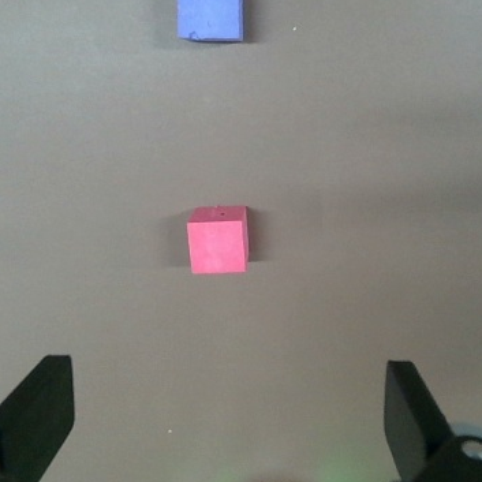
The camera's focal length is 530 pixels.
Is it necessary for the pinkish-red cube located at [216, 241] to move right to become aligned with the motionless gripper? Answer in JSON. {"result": true}
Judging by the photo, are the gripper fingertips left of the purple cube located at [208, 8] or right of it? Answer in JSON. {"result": "right"}
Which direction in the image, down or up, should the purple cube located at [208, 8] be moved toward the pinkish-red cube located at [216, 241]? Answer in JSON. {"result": "down"}
